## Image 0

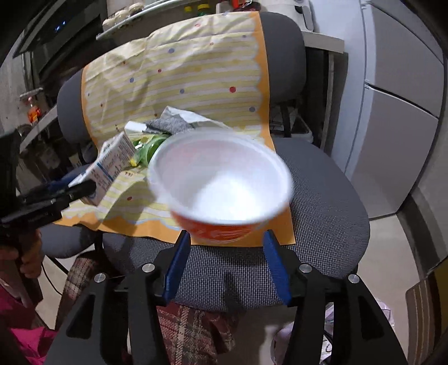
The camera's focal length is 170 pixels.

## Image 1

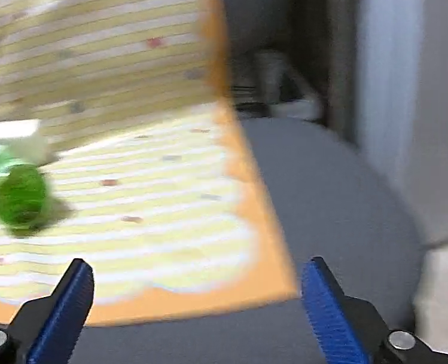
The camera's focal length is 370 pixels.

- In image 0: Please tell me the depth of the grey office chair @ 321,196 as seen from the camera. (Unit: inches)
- 9.0 inches
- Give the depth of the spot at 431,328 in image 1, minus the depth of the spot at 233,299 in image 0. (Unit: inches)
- 19.4 inches
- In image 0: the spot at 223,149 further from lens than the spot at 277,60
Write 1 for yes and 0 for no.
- 0
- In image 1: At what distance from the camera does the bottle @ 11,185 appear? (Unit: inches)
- 12.1 inches
